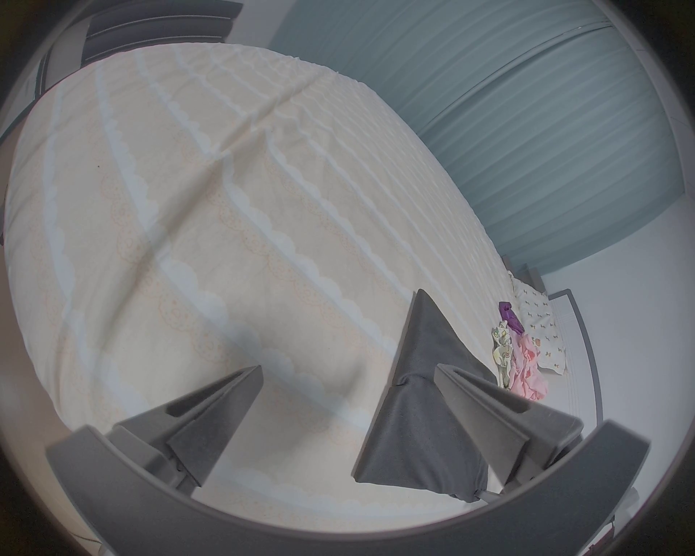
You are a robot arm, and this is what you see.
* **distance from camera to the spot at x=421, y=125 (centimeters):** 105.6
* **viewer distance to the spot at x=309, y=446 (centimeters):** 10.3
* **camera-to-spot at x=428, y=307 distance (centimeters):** 22.1
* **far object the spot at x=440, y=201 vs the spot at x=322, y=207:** spot at x=440, y=201
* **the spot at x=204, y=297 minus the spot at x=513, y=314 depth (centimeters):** -44.4
